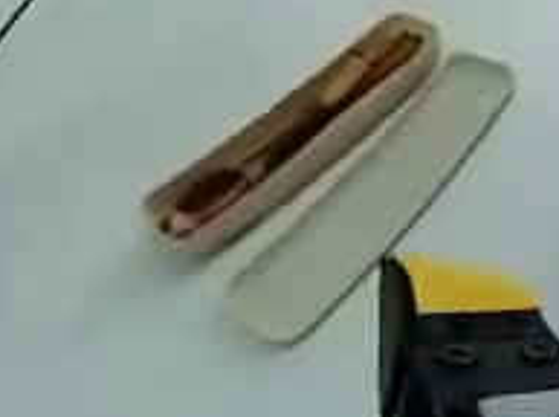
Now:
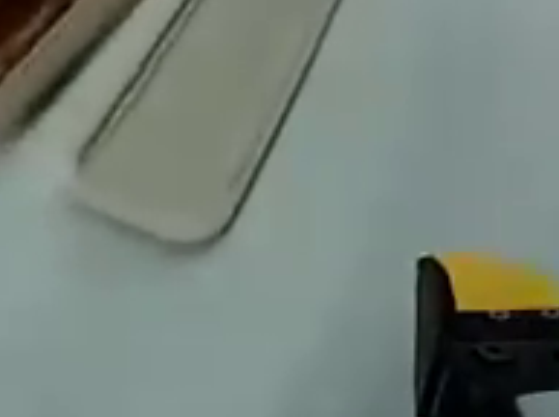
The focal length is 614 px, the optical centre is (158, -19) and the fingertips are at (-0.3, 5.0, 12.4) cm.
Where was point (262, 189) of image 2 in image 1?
[343, 308]
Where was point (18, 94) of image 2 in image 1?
[205, 242]
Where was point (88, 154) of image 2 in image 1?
[238, 283]
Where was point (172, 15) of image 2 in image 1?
[315, 203]
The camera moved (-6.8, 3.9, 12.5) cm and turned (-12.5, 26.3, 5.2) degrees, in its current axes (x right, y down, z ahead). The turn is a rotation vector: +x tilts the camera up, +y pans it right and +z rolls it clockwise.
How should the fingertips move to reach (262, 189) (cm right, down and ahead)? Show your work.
Match in image 1: (343, 308)
Lens distortion: too large to triangulate
Depth: about 18.6 cm
Right of the camera: about 3.3 cm
Down from the camera: about 6.6 cm
Offset = (right, down, depth) - fingertips = (3.3, 6.6, 18.6) - (-0.3, 5.0, 12.4) = (3.6, 1.6, 6.2) cm
Between the fingers? no
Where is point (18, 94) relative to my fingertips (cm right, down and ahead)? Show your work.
Match in image 1: (205, 242)
Lens distortion: too large to triangulate
Depth: about 20.9 cm
Right of the camera = (x - centre x) * depth / focal length = (18 - 158) * 20.9 / 614 = -4.8 cm
Down from the camera = (y - centre y) * depth / focal length = (94 - (-19)) * 20.9 / 614 = 3.8 cm
Offset = (right, down, depth) - fingertips = (-4.8, 3.8, 20.9) - (-0.3, 5.0, 12.4) = (-4.5, -1.2, 8.5) cm
Between the fingers? no
